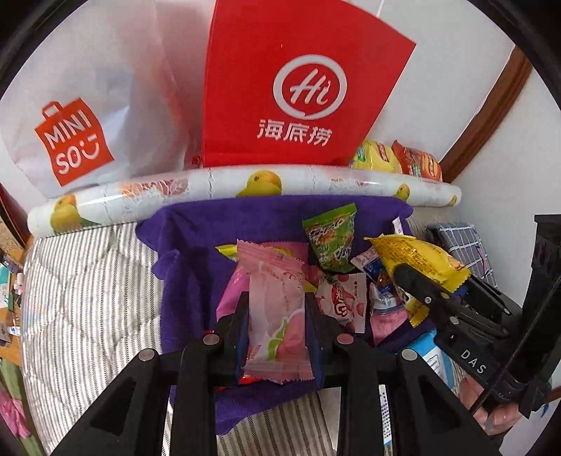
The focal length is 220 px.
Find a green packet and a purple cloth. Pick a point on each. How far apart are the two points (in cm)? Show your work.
Green packet: at (330, 242), depth ~ 22.6 cm
Purple cloth: at (196, 246), depth ~ 21.9 cm
Offset across the image ~ 14.2 cm
Depth offset = 22.6 - 21.9 = 0.7 cm
Straight-line distance = sqrt(offset across the image**2 + depth offset**2) = sqrt(14.2**2 + 0.7**2) = 14.2 cm
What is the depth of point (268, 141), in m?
0.247
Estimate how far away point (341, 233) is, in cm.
22.7
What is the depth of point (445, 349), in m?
0.084
